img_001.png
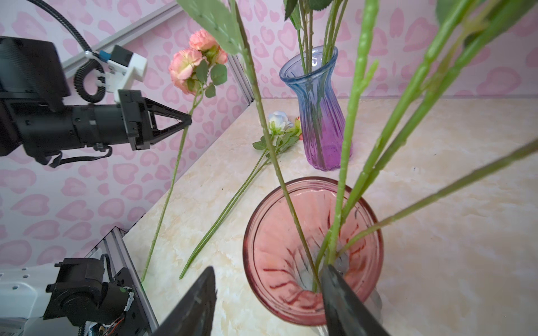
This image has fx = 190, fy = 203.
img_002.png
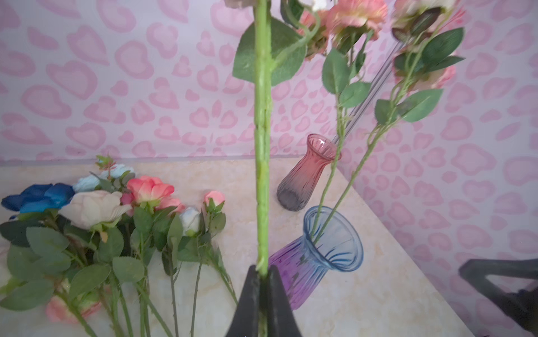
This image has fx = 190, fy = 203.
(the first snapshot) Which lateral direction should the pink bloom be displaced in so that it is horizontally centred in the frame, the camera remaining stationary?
right

